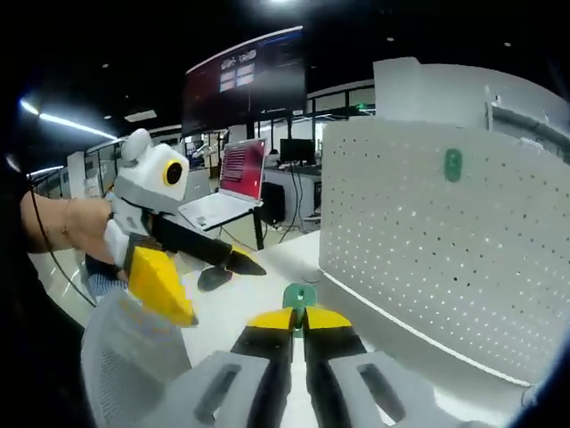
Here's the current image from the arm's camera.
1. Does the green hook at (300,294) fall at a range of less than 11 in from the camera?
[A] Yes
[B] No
A
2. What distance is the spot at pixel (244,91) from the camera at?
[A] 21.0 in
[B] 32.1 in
A
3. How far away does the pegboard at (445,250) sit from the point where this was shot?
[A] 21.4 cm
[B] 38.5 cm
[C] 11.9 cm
A
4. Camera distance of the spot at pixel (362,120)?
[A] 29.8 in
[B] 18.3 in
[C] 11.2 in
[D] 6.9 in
C
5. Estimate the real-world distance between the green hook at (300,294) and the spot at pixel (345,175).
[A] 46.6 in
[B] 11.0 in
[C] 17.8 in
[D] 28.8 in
B
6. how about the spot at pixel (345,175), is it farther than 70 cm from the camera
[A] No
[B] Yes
A
